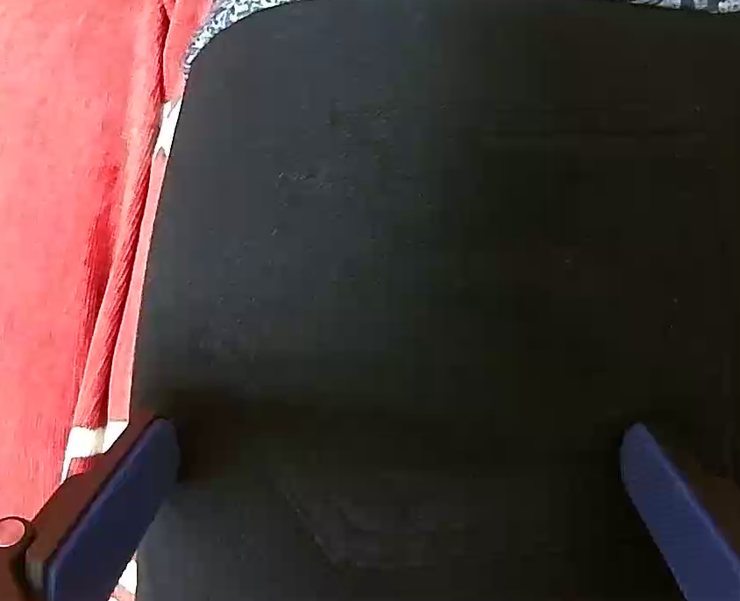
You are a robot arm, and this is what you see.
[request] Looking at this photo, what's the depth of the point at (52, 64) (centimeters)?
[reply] 24.7 cm.
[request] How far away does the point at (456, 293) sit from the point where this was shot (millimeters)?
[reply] 111 mm.
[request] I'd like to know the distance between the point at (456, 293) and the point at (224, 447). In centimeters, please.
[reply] 5.8 cm.
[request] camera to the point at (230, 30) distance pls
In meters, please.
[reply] 0.124 m.
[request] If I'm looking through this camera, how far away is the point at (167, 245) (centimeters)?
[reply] 12.2 cm.
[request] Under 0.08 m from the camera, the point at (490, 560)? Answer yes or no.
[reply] No.
